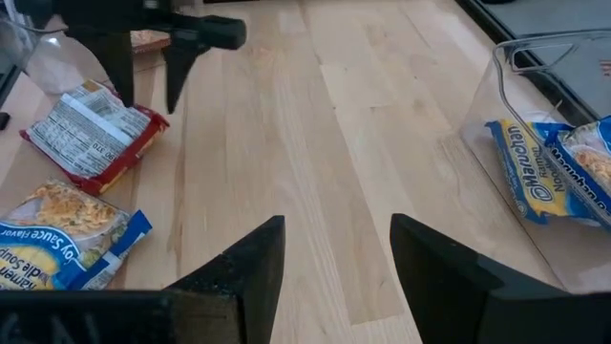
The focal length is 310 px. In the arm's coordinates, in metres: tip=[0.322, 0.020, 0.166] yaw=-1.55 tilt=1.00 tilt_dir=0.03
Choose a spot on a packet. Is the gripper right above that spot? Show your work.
Packet: pixel (94, 135)
Spot straight below the gripper: (321, 324)
Gap right in the image ≈ -0.232 m
Gap up in the image ≈ 0.167 m
Image right, in the arm's axes = (cos(yaw), sin(yaw)) = (cos(-1.55), sin(-1.55)) = (0.021, -1.000)
Image up, in the arm's axes = (-sin(yaw), cos(yaw)) = (1.000, 0.021)
Move = gap right · image right + gap up · image up = -0.232 · (0.021, -1.000) + 0.167 · (1.000, 0.021) = (0.162, 0.236) m
New position = tip + move = (0.322, 0.020) + (0.162, 0.236) = (0.484, 0.256) m
Distance to move = √(0.162² + 0.236²) = 0.286 m
Lined up (within 0.02 m)? 0.286 ≥ 0.02, so no
